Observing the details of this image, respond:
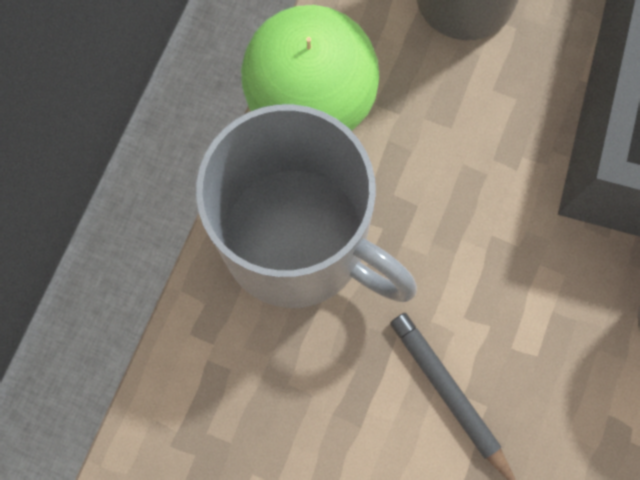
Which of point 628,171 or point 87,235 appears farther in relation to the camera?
point 87,235

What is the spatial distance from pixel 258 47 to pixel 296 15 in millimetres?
27

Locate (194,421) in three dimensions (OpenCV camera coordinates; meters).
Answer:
(-0.072, 0.104, 0.479)

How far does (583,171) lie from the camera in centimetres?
46.7

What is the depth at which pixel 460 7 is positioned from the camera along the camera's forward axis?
0.488m

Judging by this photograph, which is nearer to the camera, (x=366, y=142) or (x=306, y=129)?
(x=306, y=129)

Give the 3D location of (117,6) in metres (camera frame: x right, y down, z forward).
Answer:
(-0.271, -0.313, 1.119)

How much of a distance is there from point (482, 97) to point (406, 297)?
16.0cm

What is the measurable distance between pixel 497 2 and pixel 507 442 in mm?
252

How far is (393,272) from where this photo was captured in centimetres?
41.0

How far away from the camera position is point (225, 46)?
53.23 inches

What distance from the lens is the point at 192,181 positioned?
1301mm

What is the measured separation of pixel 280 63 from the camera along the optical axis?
1.481 ft

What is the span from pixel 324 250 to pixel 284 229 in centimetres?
2.7

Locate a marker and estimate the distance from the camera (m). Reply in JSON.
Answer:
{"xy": [451, 393], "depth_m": 0.470}

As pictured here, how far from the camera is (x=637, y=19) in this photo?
0.452m

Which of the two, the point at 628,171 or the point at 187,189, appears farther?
the point at 187,189

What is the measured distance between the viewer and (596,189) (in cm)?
44.8
